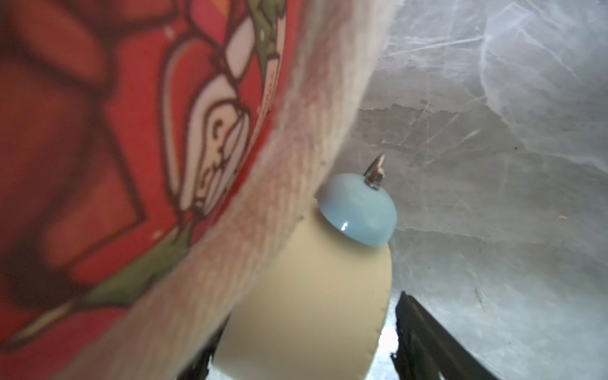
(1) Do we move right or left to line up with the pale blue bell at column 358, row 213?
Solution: Right
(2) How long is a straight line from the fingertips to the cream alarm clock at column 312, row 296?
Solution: 2.8 centimetres
